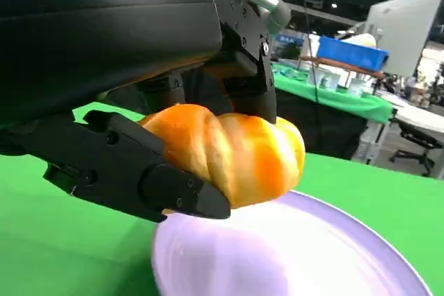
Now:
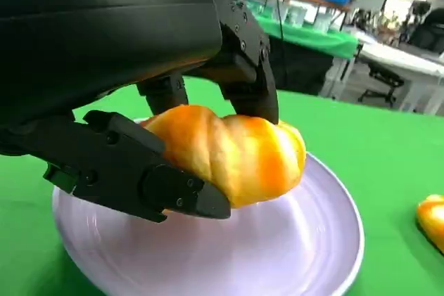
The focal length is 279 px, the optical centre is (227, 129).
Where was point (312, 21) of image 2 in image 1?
[345, 85]
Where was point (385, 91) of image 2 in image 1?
[418, 153]
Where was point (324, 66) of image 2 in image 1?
[358, 128]
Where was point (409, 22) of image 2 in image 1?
[439, 83]
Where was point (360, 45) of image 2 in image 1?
[395, 109]
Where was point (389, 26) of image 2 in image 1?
[417, 86]
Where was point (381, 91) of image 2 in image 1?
[414, 152]
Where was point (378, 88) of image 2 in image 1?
[410, 149]
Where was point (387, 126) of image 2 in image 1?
[436, 197]
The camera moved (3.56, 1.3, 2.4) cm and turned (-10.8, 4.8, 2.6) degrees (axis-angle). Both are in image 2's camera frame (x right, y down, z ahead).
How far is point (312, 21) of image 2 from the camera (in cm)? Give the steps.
Match in image 1: (345, 85)
Lens distortion: small
With the camera's turn undone = (345, 85) rotated by (10.8, -4.8, -2.6) degrees = (320, 26)
Parallax in x = 320 - 312 = 8 px, too small to triangulate
Depth ≈ 93.3 cm
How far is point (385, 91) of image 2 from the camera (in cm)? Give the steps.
Match in image 1: (418, 153)
Lens distortion: small
With the camera's turn undone = (418, 153) rotated by (10.8, -4.8, -2.6) degrees = (386, 93)
Parallax in y = 93 - 91 = 2 px, too small to triangulate
Depth ≈ 352.8 cm
